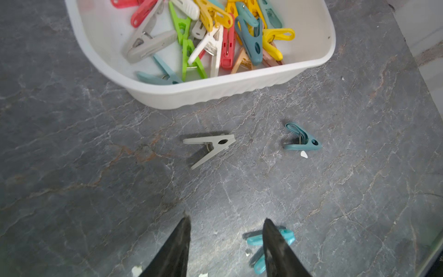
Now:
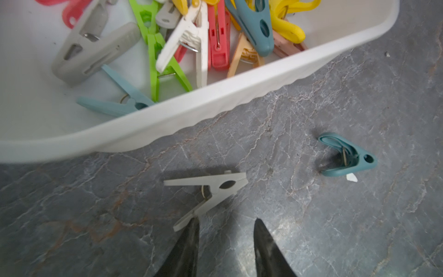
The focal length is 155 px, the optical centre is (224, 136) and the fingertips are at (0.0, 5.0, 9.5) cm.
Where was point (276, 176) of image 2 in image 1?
[254, 144]
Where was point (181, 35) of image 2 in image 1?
[205, 44]
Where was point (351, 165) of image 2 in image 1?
[302, 144]
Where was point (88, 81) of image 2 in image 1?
[141, 62]
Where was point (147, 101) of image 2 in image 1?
[179, 80]
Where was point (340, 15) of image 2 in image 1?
[306, 47]
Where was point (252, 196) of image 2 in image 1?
[237, 154]
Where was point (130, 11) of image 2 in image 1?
[171, 20]
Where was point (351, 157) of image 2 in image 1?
[304, 140]
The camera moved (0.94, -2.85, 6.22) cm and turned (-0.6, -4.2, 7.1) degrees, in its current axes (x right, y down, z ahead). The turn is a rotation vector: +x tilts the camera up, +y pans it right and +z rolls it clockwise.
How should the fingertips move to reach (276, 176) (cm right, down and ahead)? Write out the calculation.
Same point in image 1: (254, 144)
Lens distortion: small
With the camera's turn undone = (254, 144) rotated by (0.6, 4.2, -7.1) degrees = (267, 138)
Parallax in y = 138 - 176 = -38 px
Pixels from centre = 138 - 136 = 2 px
Depth = (focal length * move down - pixels from centre * move ahead) / parallax = (155 * (-2.85) - 2 * 6.22) / (-38) = (-441.75 - 12.44) / (-38) = -454.19 / (-38) = 12.0 cm
Right of the camera ≈ 4.0 cm
Down from the camera ≈ 2.8 cm
From the fingertips = (right, down, depth) - fingertips = (4.0, 2.8, 12.0) - (0.0, 5.0, 9.5) = (4.0, -2.2, 2.5) cm
Would closing now pinch that exact spot? no
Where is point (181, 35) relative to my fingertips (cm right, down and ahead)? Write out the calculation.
Same point in image 1: (205, 44)
Lens distortion: small, but non-square pixels can throw off triangulation
Depth ≈ 10.1 cm
Right of the camera ≈ -2.9 cm
Down from the camera ≈ -6.2 cm
From the fingertips = (right, down, depth) - fingertips = (-2.9, -6.2, 10.1) - (0.0, 5.0, 9.5) = (-2.9, -11.2, 0.6) cm
Would closing now pinch that exact spot? no
